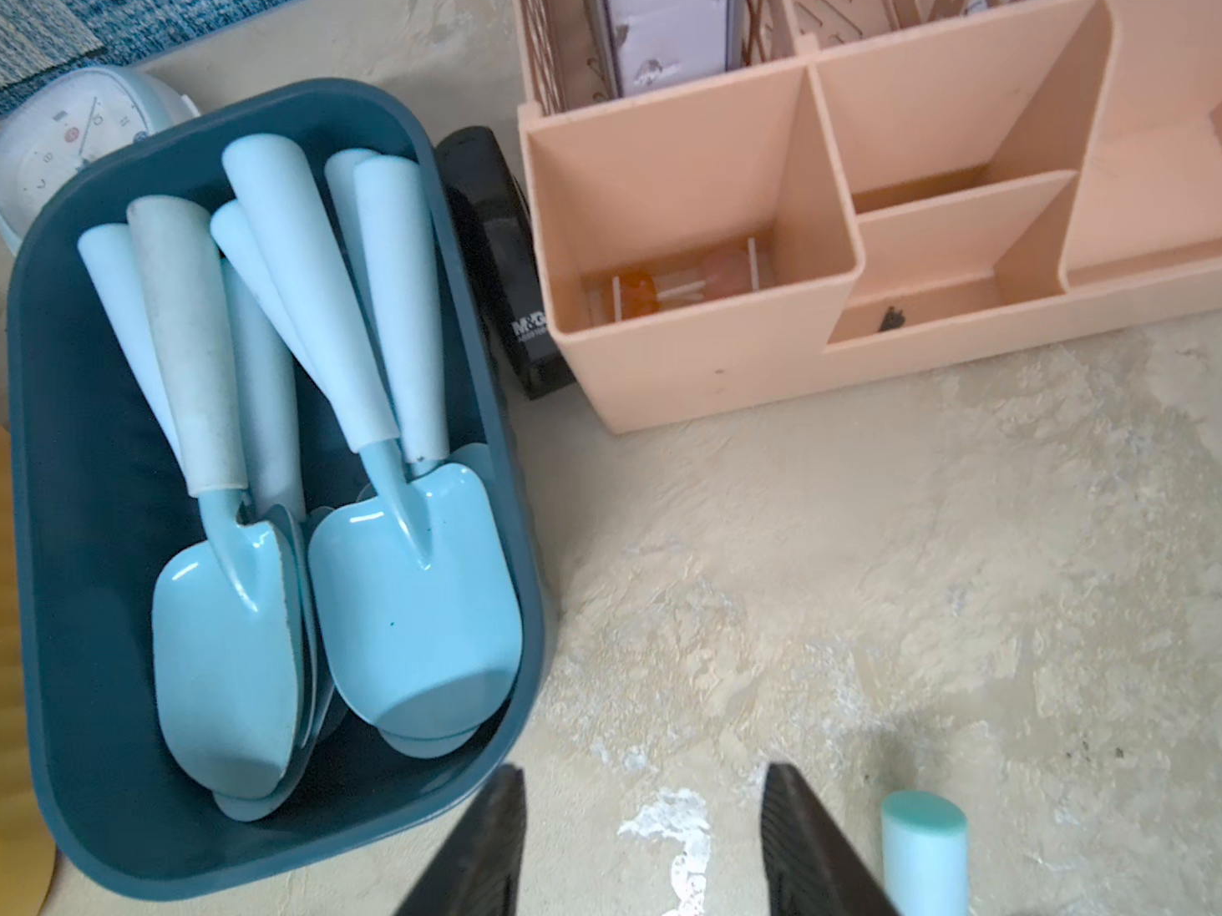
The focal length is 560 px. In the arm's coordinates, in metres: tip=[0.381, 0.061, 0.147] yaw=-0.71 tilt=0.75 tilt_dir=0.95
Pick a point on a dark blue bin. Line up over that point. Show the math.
Dark blue bin: at (143, 831)
Going straight down, the gripper lands at: (673, 732)
Offset right in the image ≈ -0.167 m
Offset up in the image ≈ -0.026 m
Image right, in the arm's axes = (cos(yaw), sin(yaw)) = (cos(-0.71), sin(-0.71)) = (0.758, -0.652)
Image up, in the arm's axes = (-sin(yaw), cos(yaw)) = (0.652, 0.758)
Move = offset right * image right + offset up * image up = -0.167 * (0.758, -0.652) + (-0.026) * (0.652, 0.758) = (-0.144, 0.089) m
New position = tip + move = (0.381, 0.061) + (-0.144, 0.089) = (0.237, 0.150) m
Distance to move = sqrt((-0.144)^2 + 0.089^2) = 0.169 m
Lined up already (within 0.02 m)? 0.169 >= 0.02, so no
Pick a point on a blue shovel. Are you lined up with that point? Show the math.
Blue shovel: at (415, 597)
Going straight down, the gripper lands at: (673, 732)
Offset right in the image ≈ -0.095 m
Offset up in the image ≈ 0.045 m
Image right, in the arm's axes = (cos(yaw), sin(yaw)) = (cos(-0.71), sin(-0.71)) = (0.758, -0.652)
Image up, in the arm's axes = (-sin(yaw), cos(yaw)) = (0.652, 0.758)
Move = offset right * image right + offset up * image up = -0.095 * (0.758, -0.652) + 0.045 * (0.652, 0.758) = (-0.043, 0.096) m
New position = tip + move = (0.381, 0.061) + (-0.043, 0.096) = (0.338, 0.157) m
Distance to move = sqrt((-0.043)^2 + 0.096^2) = 0.105 m
Lined up (within 0.02 m)? 0.105 >= 0.02, so no
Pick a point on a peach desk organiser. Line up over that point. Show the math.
Peach desk organiser: at (1062, 166)
Going straight down, the gripper lands at: (673, 732)
Offset right in the image ≈ 0.125 m
Offset up in the image ≈ 0.164 m
Image right, in the arm's axes = (cos(yaw), sin(yaw)) = (cos(-0.71), sin(-0.71)) = (0.758, -0.652)
Image up, in the arm's axes = (-sin(yaw), cos(yaw)) = (0.652, 0.758)
Move = offset right * image right + offset up * image up = 0.125 * (0.758, -0.652) + 0.164 * (0.652, 0.758) = (0.202, 0.043) m
New position = tip + move = (0.381, 0.061) + (0.202, 0.043) = (0.583, 0.104) m
Distance to move = sqrt(0.202^2 + 0.043^2) = 0.207 m
Lined up already (within 0.02 m)? 0.207 >= 0.02, so no
